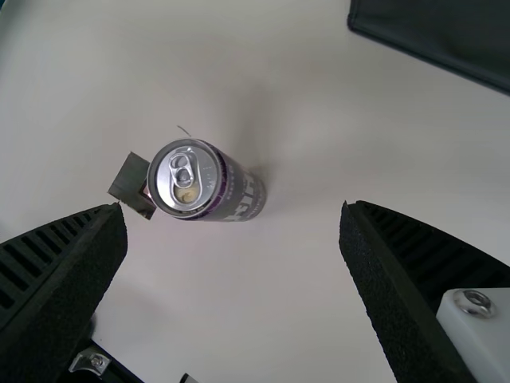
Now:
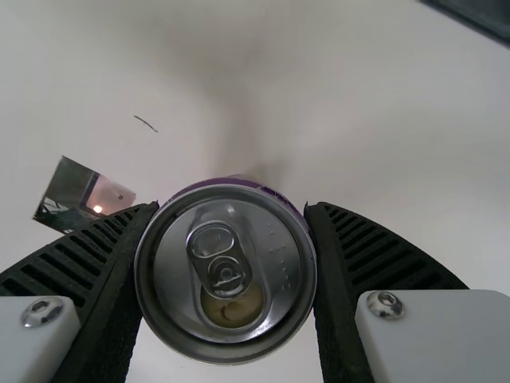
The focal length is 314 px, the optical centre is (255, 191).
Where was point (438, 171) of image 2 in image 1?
[400, 171]
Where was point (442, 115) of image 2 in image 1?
[403, 127]
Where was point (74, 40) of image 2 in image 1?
[148, 79]
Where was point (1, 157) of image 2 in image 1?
[97, 151]
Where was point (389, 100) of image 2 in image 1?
[359, 115]
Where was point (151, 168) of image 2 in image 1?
hidden
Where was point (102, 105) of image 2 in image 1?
[159, 119]
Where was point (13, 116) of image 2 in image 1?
[107, 125]
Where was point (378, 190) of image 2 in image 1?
[348, 183]
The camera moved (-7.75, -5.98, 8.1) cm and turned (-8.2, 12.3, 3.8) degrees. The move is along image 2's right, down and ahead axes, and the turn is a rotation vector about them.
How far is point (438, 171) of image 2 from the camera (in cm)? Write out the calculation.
Match in image 1: (400, 171)
Lens distortion: small
Corrected for the turn = (400, 171) rotated by (8.2, -12.3, -3.8) degrees = (324, 121)
Shift in x = 324 − 438 = -114 px
Pixels from centre = 324 − 255 = 69 px
Depth = (focal length × move right − pixels from centre × move ahead) ÷ shift = (314 × (-7.75) − 69 × 8.1) ÷ (-114) = (-2433.5 − 558.9) ÷ (-114) = -2992.4 ÷ (-114) = 26.2 cm
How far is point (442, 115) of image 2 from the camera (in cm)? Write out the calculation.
Match in image 1: (403, 127)
Lens distortion: small
Corrected for the turn = (403, 127) rotated by (8.2, -12.3, -3.8) degrees = (326, 78)
Shift in x = 326 − 442 = -116 px
Pixels from centre = 326 − 255 = 71 px
Depth = (focal length × move right − pixels from centre × move ahead) ÷ shift = (314 × (-7.75) − 71 × 8.1) ÷ (-116) = (-2433.5 − 575.1) ÷ (-116) = -3008.6 ÷ (-116) = 25.9 cm
